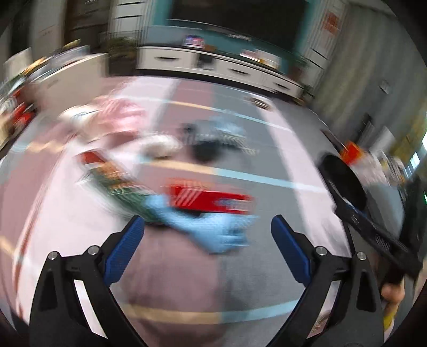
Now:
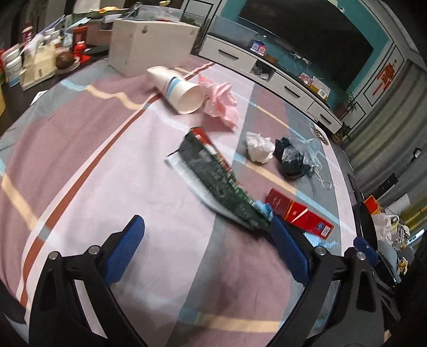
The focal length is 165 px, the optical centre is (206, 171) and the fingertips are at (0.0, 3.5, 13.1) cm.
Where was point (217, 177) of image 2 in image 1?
[105, 186]
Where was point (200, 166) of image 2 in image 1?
[94, 181]
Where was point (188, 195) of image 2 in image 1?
[93, 207]
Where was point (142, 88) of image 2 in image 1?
[66, 129]
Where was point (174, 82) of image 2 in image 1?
[77, 118]
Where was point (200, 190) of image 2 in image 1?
[101, 200]
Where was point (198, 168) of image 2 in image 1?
[95, 183]
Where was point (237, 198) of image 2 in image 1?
[127, 199]
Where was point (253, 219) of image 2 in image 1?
[145, 214]
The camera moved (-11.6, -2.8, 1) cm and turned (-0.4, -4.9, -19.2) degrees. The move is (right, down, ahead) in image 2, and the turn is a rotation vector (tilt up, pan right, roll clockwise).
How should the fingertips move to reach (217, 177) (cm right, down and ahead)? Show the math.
Match in image 1: (105, 186)
Lens distortion: too large to triangulate
Depth by eye ≈ 16.3 cm
Right of the camera = (x - centre x) * depth / focal length = (217 - 206) * 16.3 / 165 = 1.1 cm
Down from the camera = (y - centre y) * depth / focal length = (177 - 171) * 16.3 / 165 = 0.6 cm
From the fingertips = (right, down, depth) - fingertips = (1.1, 0.6, 16.3) - (0.0, 3.5, 13.1) = (1.1, -2.9, 3.2) cm
If I closed now, would that point be between the fingertips? no
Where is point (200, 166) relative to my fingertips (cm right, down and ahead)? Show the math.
Match in image 1: (94, 181)
Lens distortion: too large to triangulate
Depth by eye ≈ 17.2 cm
Right of the camera = (x - centre x) * depth / focal length = (200 - 206) * 17.2 / 165 = -0.6 cm
Down from the camera = (y - centre y) * depth / focal length = (166 - 171) * 17.2 / 165 = -0.5 cm
From the fingertips = (right, down, depth) - fingertips = (-0.6, -0.5, 17.2) - (0.0, 3.5, 13.1) = (-0.6, -4.0, 4.1) cm
If I closed now, would that point be between the fingertips? no
